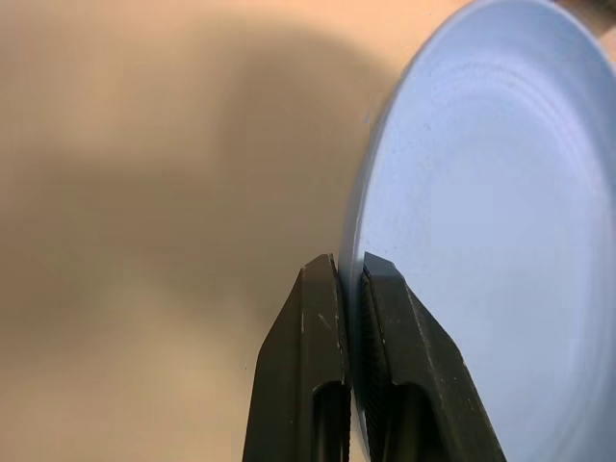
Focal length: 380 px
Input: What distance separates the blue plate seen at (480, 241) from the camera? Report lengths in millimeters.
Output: About 140 millimeters from the camera.
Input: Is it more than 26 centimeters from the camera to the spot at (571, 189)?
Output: No
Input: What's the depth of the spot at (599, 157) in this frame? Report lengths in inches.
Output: Maybe 7.4 inches.
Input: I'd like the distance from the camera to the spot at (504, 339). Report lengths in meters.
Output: Looks like 0.146 meters.
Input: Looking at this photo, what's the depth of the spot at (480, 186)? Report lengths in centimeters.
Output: Its depth is about 14.3 centimeters.
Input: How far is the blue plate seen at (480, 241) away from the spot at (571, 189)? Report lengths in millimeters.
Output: Somewhere around 79 millimeters.
